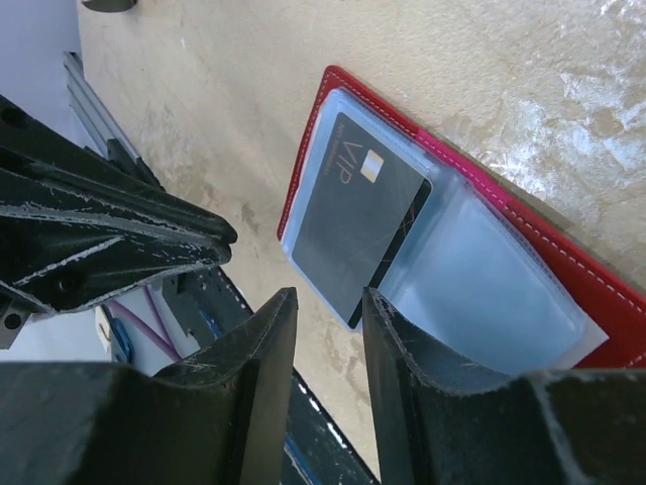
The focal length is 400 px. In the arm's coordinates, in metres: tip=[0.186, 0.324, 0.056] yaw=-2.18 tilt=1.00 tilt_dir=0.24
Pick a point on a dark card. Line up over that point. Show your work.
Dark card: at (368, 197)
Where the gripper would land: (379, 278)
Gap right in the picture ≈ -0.005 m
Gap up in the picture ≈ 0.034 m
Picture right, in the arm's axes = (cos(yaw), sin(yaw)) = (cos(-2.18), sin(-2.18)) = (-0.572, -0.820)
Picture up, in the arm's axes = (-sin(yaw), cos(yaw)) = (0.820, -0.572)
Move = gap right · picture right + gap up · picture up = -0.005 · (-0.572, -0.820) + 0.034 · (0.820, -0.572) = (0.031, -0.015) m
Goal = tip + move = (0.186, 0.324) + (0.031, -0.015) = (0.217, 0.309) m
Distance to move = √(0.031² + (-0.015)²) = 0.034 m
Already lined up (within 0.02 m)? 0.034 ≥ 0.02, so no
